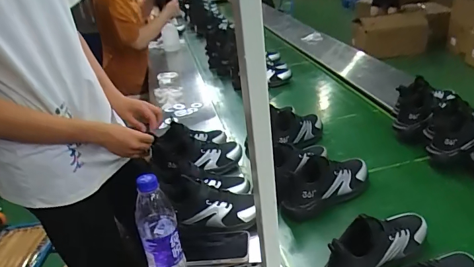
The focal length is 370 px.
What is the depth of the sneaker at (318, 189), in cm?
89.8
